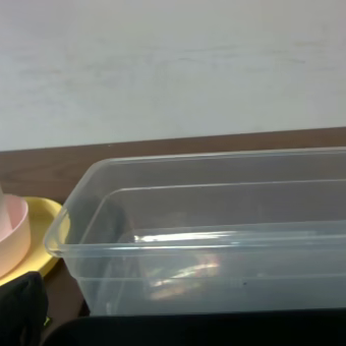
The fingertips would come level with the black tray @ column 218, row 345 after a forward move of 9.7cm.
For the TCP to aim directly at the black tray @ column 218, row 345, the required in-plane correction is 0.9cm right and 13.7cm down.
